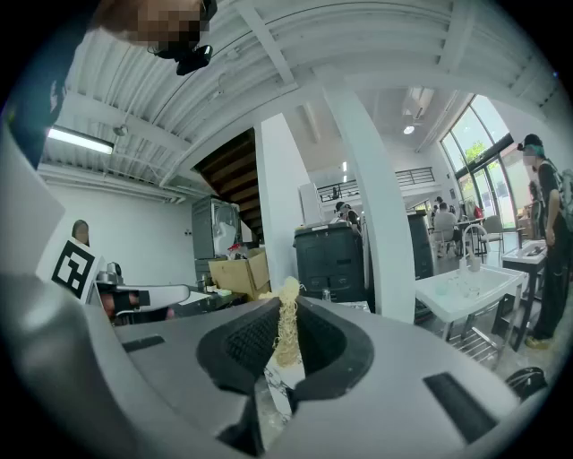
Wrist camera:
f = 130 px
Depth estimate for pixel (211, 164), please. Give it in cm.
Looks like 192.9 centimetres.
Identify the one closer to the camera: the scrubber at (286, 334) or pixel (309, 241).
Pretty sure it's the scrubber at (286, 334).
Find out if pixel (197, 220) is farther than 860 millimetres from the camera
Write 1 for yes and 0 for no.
1
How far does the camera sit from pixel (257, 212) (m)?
Roughly 2.845 metres.
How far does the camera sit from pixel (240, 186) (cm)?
It's about 232.6 centimetres away.
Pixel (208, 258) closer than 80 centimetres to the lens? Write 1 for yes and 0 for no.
0
